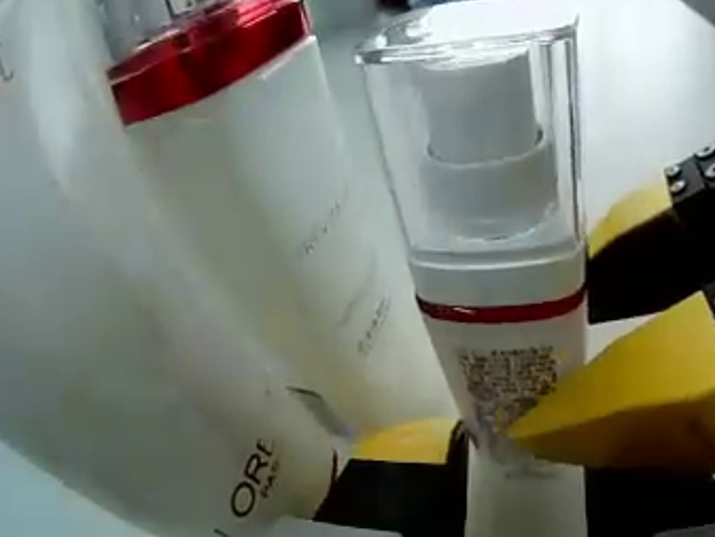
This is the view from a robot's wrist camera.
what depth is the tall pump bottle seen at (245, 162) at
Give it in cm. 7.1 centimetres
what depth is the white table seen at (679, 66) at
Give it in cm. 29.2 centimetres
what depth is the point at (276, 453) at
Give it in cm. 8.4 centimetres
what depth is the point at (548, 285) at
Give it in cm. 6.2 centimetres
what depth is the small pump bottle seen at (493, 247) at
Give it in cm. 6.2 centimetres
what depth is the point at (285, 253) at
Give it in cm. 8.4 centimetres
